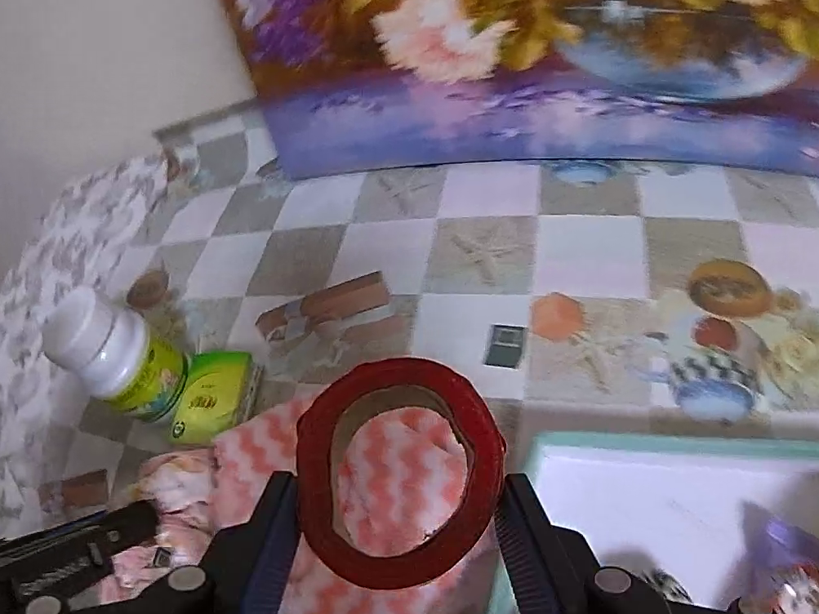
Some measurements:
1. Within the camera frame, is the pink-and-white striped fuzzy cloth at [399, 485] situated up or down from the red tape roll?
Down
2. If the red tape roll stays put, does the pink-and-white striped fuzzy cloth at [399, 485] need a nudge closer to the camera or farther from the camera to meet it?
Closer
3. Is the red tape roll over 3 inches wide?
No
